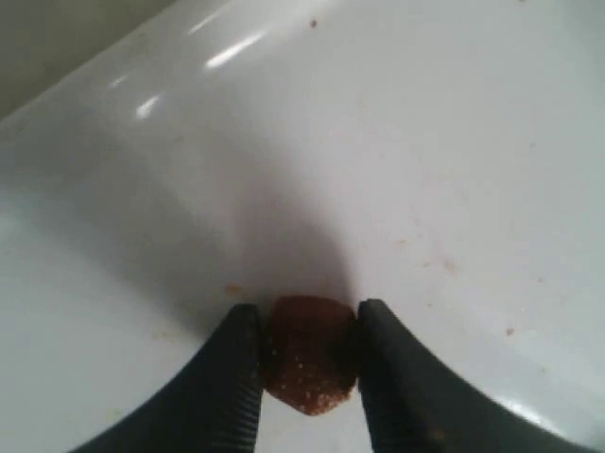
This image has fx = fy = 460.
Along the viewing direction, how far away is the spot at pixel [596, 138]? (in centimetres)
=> Close to 13.2 centimetres.
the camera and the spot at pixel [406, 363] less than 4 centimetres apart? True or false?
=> False.
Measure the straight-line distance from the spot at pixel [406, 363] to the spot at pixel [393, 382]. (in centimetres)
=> Close to 0.5 centimetres.
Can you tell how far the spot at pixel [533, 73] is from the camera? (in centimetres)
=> Depth: 12.6 centimetres.
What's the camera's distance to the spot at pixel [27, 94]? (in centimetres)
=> 10.9 centimetres or so.
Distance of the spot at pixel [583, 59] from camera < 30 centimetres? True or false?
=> True.
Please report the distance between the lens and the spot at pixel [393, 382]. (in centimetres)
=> About 8.1 centimetres from the camera.
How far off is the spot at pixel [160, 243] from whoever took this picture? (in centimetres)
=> Approximately 11.7 centimetres.
